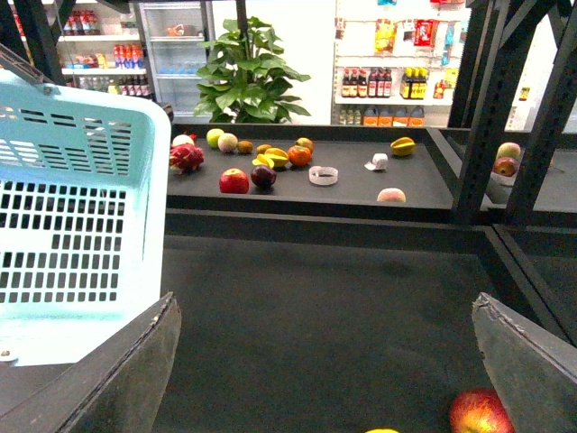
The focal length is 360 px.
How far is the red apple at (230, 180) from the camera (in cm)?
109.2
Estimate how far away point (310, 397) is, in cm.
54.1
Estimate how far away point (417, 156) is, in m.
1.368
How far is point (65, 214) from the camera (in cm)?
51.5
